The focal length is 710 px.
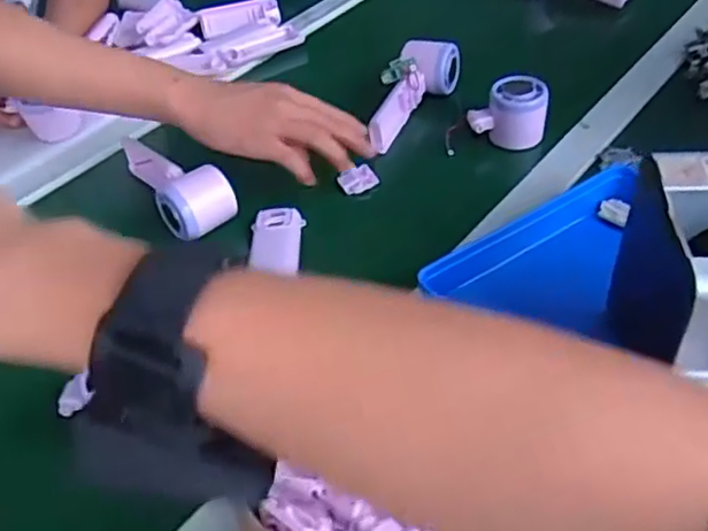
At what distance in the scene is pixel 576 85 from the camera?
101.2 cm

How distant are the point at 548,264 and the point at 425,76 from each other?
0.894ft

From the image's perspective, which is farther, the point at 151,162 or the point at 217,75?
the point at 217,75

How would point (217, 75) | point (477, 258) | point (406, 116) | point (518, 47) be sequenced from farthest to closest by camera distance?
1. point (518, 47)
2. point (217, 75)
3. point (406, 116)
4. point (477, 258)

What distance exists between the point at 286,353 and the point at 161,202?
478mm

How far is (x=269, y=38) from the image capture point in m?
0.936

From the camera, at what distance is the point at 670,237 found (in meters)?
0.397

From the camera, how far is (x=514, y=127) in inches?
28.10

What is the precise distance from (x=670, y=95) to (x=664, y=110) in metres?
0.030

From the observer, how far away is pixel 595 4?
952 mm

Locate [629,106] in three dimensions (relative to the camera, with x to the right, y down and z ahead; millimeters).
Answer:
(289, -167, 742)

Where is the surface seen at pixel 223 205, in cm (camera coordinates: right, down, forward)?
(-12.0, -5.6, 65.2)

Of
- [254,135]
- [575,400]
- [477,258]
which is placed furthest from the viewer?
[254,135]

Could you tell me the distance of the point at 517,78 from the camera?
709 millimetres

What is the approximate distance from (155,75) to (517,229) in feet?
1.163

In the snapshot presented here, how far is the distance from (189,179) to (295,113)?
0.379 feet

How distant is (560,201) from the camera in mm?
624

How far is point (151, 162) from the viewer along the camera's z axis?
68.9cm

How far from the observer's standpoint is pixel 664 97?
0.768 metres

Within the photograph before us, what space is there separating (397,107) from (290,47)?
0.789 ft

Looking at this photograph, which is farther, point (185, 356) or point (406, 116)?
point (406, 116)

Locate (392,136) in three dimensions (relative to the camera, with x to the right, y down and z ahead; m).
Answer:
(0.041, -0.137, 0.748)

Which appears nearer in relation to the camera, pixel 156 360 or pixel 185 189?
pixel 156 360
